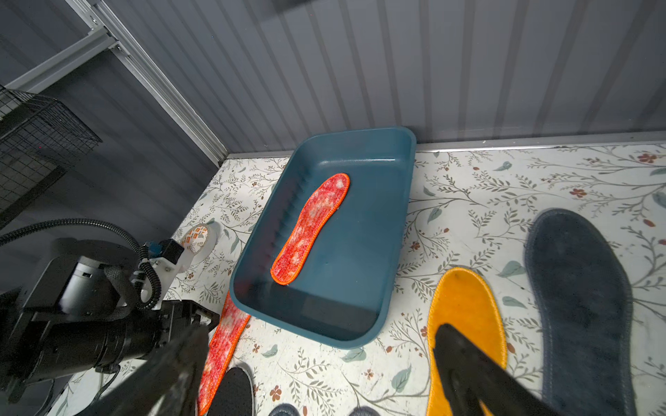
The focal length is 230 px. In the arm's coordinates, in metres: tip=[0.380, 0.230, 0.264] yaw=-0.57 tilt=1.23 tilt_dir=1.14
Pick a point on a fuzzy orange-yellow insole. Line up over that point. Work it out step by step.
Fuzzy orange-yellow insole: at (463, 306)
Where the gripper would land: (402, 400)
Error right in the image ≈ 0.095 m
Error up in the image ≈ 0.083 m
Image right, in the arm's axes = (cos(yaw), sin(yaw)) = (cos(-0.57), sin(-0.57)) = (0.842, -0.540)
Image up, in the arm's axes = (-sin(yaw), cos(yaw)) = (0.540, 0.842)
Move = error right · image right + error up · image up = 0.095 · (0.842, -0.540) + 0.083 · (0.540, 0.842) = (0.125, 0.019) m
Goal = tip + move = (0.380, 0.230) + (0.125, 0.019) = (0.505, 0.249) m
Distance to move = √(0.125² + 0.019²) = 0.126 m
Lined up before the move (within 0.02 m)? 0.126 ≥ 0.02, so no
